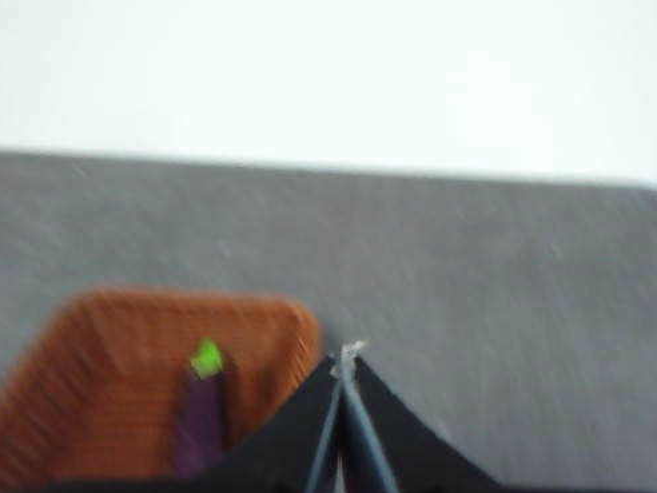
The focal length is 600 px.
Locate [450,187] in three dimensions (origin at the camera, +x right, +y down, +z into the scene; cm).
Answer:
(15.4, -7.4, 75.6)

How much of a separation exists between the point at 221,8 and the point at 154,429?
1.503 feet

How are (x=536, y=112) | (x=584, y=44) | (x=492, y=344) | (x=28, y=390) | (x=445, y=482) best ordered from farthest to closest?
1. (x=536, y=112)
2. (x=584, y=44)
3. (x=492, y=344)
4. (x=28, y=390)
5. (x=445, y=482)

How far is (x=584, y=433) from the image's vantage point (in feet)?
1.487

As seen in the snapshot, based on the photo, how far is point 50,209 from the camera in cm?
67.7

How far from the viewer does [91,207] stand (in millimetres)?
683

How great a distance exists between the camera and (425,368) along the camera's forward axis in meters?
0.504

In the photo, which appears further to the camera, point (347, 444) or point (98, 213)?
point (98, 213)

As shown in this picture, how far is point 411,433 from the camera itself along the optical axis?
0.093 m

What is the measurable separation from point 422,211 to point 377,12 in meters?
0.227

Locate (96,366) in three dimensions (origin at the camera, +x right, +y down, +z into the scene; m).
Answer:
(-0.172, 0.090, 0.456)

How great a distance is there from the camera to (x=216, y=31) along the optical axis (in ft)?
2.250

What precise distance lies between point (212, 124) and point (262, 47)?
119 millimetres

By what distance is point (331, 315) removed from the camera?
0.552 metres

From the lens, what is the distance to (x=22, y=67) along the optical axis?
28.57 inches

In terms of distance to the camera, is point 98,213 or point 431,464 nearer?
point 431,464

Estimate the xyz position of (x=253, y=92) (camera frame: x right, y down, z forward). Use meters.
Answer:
(-0.090, -0.184, 0.725)

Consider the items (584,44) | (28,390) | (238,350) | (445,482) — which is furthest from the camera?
(584,44)

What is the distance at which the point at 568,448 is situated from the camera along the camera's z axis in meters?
0.443

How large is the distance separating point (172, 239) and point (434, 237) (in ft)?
0.924

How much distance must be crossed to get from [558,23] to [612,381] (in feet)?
1.282

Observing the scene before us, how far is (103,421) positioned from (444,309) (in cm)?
30.5

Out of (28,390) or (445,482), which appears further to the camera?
(28,390)
